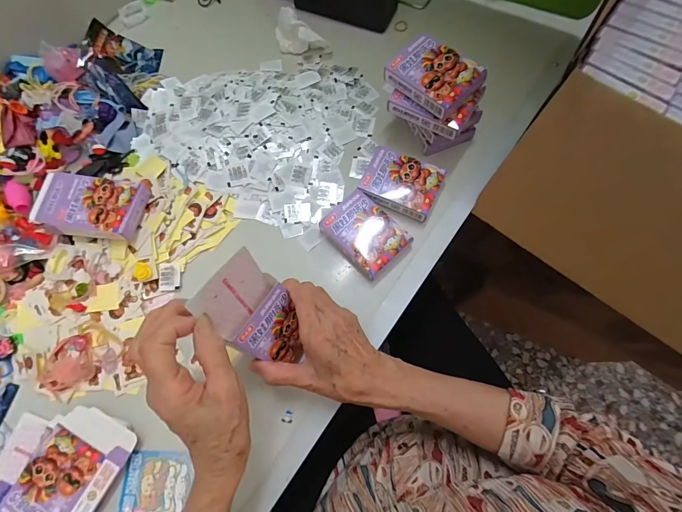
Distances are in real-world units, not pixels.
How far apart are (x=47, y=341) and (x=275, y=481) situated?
299mm

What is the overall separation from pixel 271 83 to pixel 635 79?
41.0 centimetres

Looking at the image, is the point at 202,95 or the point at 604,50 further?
the point at 202,95

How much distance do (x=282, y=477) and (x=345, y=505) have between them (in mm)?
74

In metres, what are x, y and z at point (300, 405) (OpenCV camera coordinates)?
(-0.043, 0.157, 0.365)

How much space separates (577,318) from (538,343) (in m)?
0.360

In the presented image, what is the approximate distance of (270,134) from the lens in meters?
0.434

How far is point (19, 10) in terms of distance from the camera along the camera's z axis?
0.569m

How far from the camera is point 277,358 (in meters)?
0.343

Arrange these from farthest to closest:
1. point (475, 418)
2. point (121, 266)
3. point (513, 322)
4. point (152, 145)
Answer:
point (513, 322) > point (152, 145) > point (121, 266) > point (475, 418)

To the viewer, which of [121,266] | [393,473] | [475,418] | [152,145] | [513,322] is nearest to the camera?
[475,418]

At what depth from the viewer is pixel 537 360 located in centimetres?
95.8

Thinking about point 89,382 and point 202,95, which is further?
point 202,95

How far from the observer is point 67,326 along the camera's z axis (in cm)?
39.5

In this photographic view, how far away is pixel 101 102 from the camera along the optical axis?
467 mm

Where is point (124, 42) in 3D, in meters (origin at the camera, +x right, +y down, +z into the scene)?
(-0.320, -0.316, 0.512)

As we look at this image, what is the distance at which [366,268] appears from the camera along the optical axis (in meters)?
0.387

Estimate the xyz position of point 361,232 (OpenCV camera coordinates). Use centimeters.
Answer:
(2.3, -2.7, 39.7)

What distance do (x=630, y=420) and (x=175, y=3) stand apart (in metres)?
1.366

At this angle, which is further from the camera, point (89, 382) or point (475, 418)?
point (89, 382)

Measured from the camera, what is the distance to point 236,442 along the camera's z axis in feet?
0.842

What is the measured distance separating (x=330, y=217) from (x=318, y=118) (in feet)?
0.494

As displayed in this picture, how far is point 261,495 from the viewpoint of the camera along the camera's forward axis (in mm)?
336
